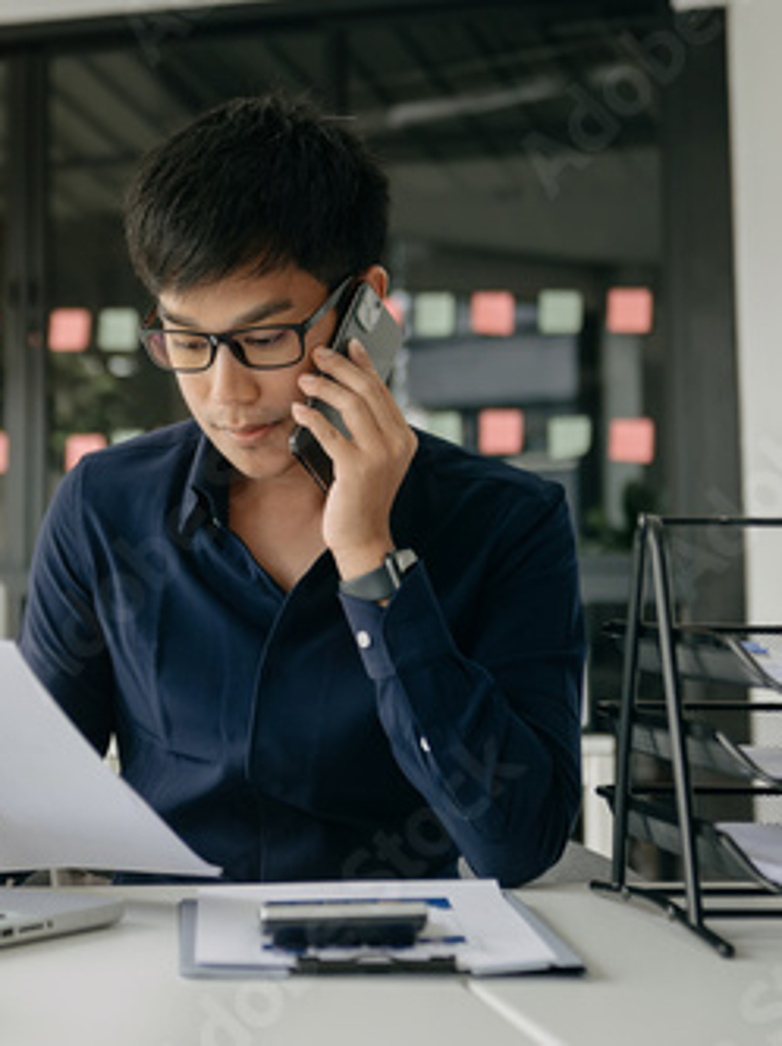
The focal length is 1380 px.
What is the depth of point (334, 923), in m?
0.849
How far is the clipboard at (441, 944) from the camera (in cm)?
82.0
